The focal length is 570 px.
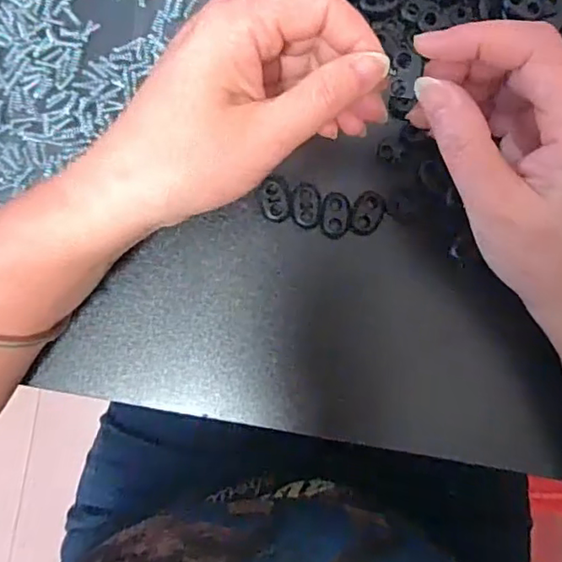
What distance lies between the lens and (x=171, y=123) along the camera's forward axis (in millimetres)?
190

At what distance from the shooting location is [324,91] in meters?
0.197

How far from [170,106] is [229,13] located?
37 millimetres

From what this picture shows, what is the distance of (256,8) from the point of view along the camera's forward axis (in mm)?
186

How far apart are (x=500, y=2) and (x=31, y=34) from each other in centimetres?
23.6

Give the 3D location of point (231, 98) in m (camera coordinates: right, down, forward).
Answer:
(-0.017, -0.065, 0.197)

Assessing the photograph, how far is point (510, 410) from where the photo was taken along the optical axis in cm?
33.9

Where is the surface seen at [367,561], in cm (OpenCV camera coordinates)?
(3.9, 12.1, 26.3)

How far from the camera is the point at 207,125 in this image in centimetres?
18.9

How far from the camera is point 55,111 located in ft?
0.921

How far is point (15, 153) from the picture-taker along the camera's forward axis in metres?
0.282

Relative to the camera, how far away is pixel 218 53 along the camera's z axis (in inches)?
7.33

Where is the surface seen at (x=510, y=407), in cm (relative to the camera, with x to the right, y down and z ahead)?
(13.8, 7.4, 33.9)

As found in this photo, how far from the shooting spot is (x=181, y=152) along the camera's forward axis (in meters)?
0.190

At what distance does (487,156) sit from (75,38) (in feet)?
0.683

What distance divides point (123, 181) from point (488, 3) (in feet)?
0.685
